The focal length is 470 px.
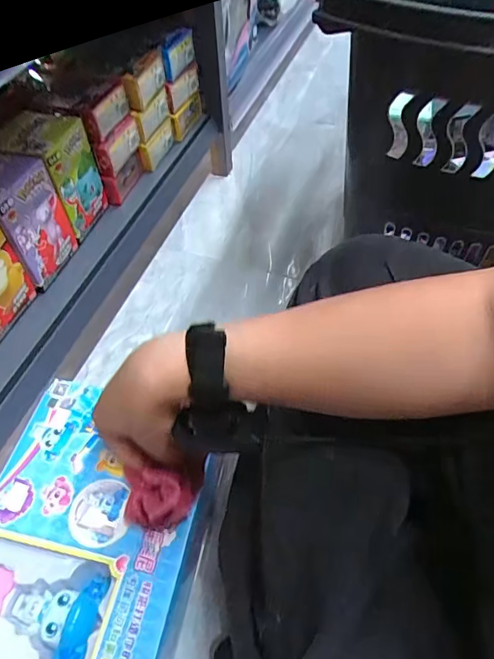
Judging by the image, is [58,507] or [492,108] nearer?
[492,108]

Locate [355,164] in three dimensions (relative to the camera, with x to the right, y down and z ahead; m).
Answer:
(0.103, -0.157, 0.443)

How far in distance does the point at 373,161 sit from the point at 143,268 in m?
0.407

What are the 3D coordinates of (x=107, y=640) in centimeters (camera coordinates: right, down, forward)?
(-11.0, 24.5, 36.9)

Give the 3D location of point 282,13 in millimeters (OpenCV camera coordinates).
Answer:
(62, -556, 812)

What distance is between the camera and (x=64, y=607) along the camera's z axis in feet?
1.293

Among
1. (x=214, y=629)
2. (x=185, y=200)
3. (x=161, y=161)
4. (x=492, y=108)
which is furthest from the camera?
(x=185, y=200)

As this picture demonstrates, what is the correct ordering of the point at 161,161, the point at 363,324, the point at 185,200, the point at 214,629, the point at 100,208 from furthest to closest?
the point at 185,200 > the point at 161,161 > the point at 100,208 > the point at 214,629 > the point at 363,324

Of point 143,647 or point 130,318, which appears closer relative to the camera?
point 143,647

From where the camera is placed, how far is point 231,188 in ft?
2.620

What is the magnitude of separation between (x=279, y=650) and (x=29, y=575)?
223 mm

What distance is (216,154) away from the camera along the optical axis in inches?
30.77

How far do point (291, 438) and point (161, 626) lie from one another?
0.618 ft

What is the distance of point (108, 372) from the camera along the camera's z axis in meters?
0.602

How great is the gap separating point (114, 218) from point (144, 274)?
0.334 feet

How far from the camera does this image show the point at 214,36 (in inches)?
24.54

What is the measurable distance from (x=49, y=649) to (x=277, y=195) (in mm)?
676

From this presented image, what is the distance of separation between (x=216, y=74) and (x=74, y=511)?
0.602 m

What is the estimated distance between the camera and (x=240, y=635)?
35.7 cm

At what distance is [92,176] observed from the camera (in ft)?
1.843

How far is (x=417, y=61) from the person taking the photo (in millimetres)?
318

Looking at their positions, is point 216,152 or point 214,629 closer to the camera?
point 214,629

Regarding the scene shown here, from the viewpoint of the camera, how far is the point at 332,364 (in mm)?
303
